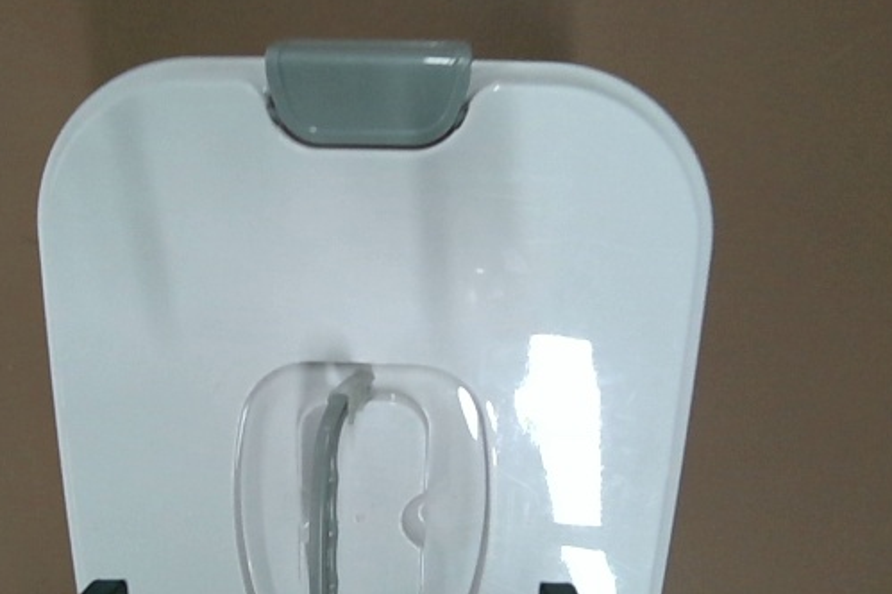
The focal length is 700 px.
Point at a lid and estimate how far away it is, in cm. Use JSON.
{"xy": [374, 381], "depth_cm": 25.0}
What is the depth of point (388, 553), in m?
0.269
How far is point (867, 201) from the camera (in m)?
0.369
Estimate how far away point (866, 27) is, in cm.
34.7
